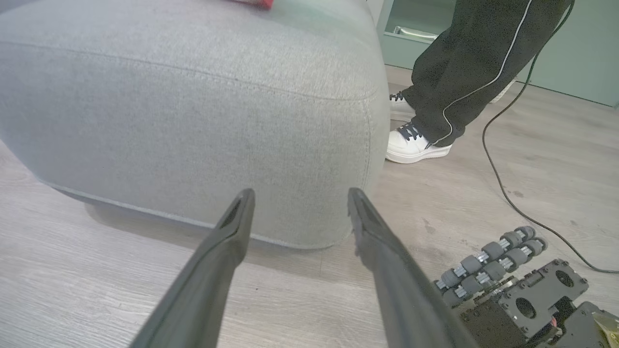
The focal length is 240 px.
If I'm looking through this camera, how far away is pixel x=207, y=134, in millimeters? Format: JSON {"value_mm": 239}
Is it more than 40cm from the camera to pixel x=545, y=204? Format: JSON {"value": true}
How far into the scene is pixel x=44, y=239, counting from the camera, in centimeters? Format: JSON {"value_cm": 40.4}
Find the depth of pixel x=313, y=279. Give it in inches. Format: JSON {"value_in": 16.7}
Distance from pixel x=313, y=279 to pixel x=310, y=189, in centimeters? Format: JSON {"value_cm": 23.7}
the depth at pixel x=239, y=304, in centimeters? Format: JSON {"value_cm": 37.8}
